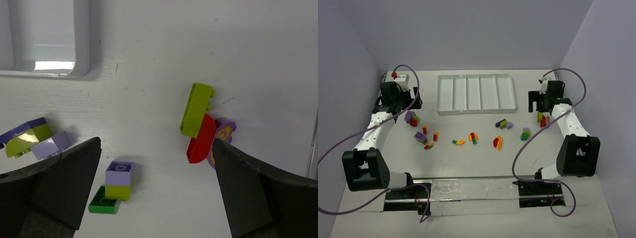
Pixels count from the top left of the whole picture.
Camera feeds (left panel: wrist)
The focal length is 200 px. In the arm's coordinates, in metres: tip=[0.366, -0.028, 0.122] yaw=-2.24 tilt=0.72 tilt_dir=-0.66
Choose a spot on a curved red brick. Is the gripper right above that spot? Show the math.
Curved red brick: pixel (201, 139)
Spot straight below the gripper: (160, 118)
Gap right in the picture ≈ 0.049 m
Gap up in the picture ≈ -0.020 m
Picture right, in the arm's axes = (cos(yaw), sin(yaw)) = (cos(-2.24), sin(-2.24)) = (-0.620, -0.784)
Picture up, in the arm's axes = (-sin(yaw), cos(yaw)) = (0.784, -0.620)
Move = gap right * picture right + gap up * picture up = 0.049 * (-0.620, -0.784) + (-0.020) * (0.784, -0.620) = (-0.046, -0.026) m
New position = tip + move = (0.366, -0.028) + (-0.046, -0.026) = (0.320, -0.054) m
Length of the move = sqrt((-0.046)^2 + (-0.026)^2) = 0.053 m
Lined up (within 0.02 m)? 0.053 >= 0.02, so no
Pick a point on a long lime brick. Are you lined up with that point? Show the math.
Long lime brick: pixel (196, 109)
Spot straight below the gripper: (160, 118)
Gap right in the picture ≈ 0.042 m
Gap up in the picture ≈ 0.016 m
Picture right, in the arm's axes = (cos(yaw), sin(yaw)) = (cos(-2.24), sin(-2.24)) = (-0.620, -0.784)
Picture up, in the arm's axes = (-sin(yaw), cos(yaw)) = (0.784, -0.620)
Move = gap right * picture right + gap up * picture up = 0.042 * (-0.620, -0.784) + 0.016 * (0.784, -0.620) = (-0.013, -0.043) m
New position = tip + move = (0.366, -0.028) + (-0.013, -0.043) = (0.353, -0.071) m
Length of the move = sqrt((-0.013)^2 + (-0.043)^2) = 0.045 m
Lined up (within 0.02 m)? 0.045 >= 0.02, so no
